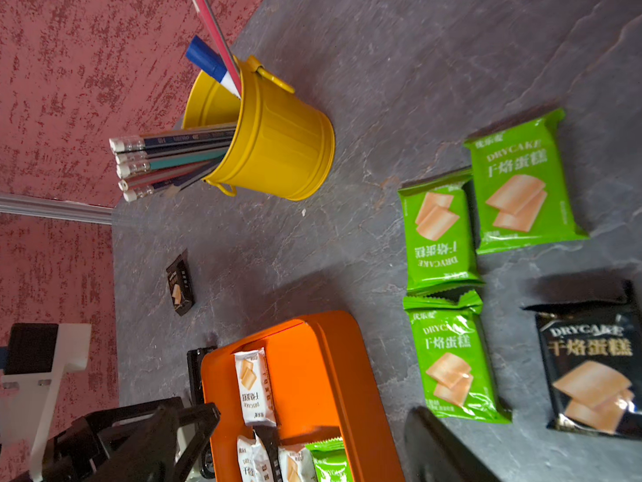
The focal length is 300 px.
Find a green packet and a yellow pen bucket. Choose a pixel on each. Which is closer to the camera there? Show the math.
Green packet: pixel (525, 211), depth: about 17.7 cm
Yellow pen bucket: pixel (279, 158), depth: about 25.5 cm
Compare the depths: 17.7 < 25.5
Closer to the camera: green packet
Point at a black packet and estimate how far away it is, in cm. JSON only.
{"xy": [592, 330], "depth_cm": 15.4}
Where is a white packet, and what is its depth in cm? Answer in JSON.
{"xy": [252, 372], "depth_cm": 34.2}
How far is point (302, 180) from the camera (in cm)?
28.9
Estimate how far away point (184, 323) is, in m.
0.502
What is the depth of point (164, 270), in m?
0.567
